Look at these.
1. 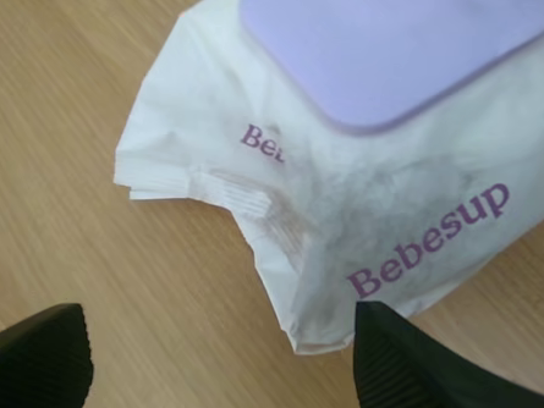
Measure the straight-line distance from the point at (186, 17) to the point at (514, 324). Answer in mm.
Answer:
Around 156 mm.
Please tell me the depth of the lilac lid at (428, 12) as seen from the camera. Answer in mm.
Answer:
Around 121 mm.
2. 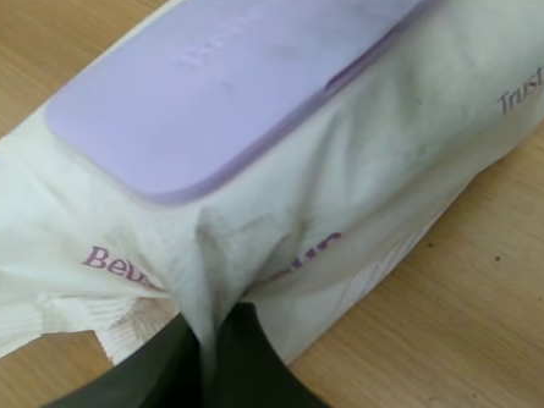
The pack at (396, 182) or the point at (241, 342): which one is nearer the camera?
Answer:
The point at (241, 342).
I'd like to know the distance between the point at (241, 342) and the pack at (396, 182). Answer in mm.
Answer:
Around 58 mm.
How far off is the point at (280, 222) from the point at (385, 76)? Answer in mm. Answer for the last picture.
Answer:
Around 47 mm.
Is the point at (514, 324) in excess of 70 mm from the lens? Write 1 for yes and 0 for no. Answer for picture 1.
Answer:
1
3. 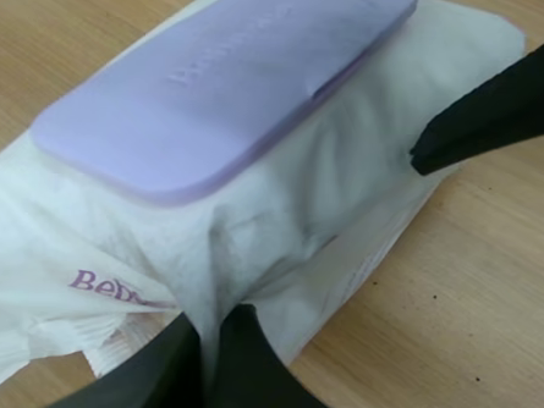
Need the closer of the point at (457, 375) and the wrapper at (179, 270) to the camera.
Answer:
The wrapper at (179, 270).
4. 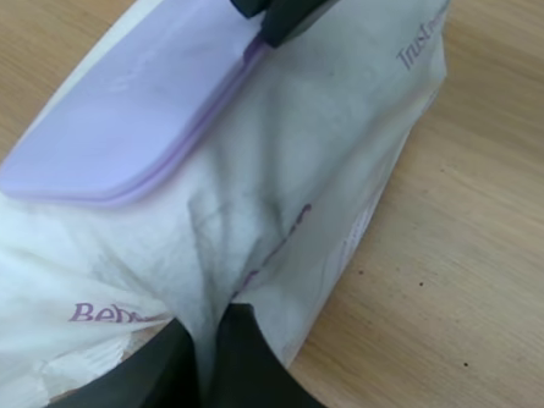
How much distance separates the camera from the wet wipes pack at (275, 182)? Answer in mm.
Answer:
Around 131 mm.
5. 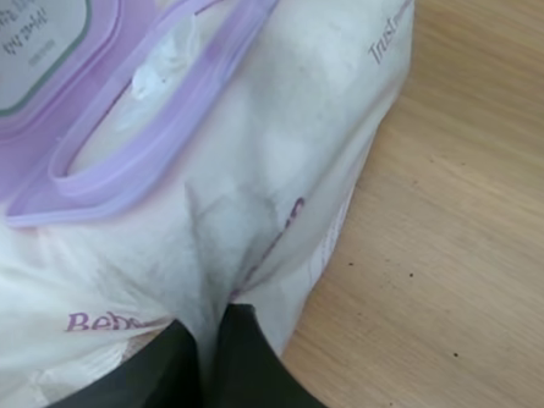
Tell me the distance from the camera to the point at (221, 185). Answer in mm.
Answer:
Around 116 mm.
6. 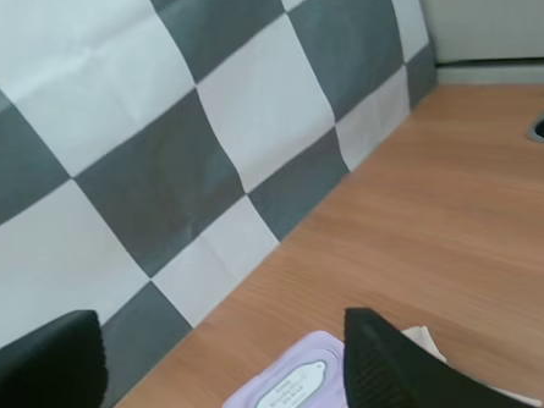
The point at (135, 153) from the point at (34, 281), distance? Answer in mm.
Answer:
Around 155 mm.
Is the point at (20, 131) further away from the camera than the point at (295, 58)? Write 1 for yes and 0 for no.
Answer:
0
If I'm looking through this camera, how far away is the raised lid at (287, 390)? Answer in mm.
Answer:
Around 362 mm.
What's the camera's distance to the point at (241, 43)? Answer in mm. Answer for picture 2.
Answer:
Around 125 mm.
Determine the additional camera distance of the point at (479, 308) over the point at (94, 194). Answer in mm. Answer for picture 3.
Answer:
Around 61 mm.
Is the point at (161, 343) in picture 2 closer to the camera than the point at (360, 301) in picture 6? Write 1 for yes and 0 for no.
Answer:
1
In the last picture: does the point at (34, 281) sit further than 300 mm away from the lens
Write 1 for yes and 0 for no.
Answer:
1
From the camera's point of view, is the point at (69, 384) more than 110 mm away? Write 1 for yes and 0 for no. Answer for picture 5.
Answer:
1
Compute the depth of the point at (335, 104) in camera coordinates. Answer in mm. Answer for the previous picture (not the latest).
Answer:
Around 140 mm.
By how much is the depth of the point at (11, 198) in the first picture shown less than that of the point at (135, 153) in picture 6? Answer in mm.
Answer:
249 mm.
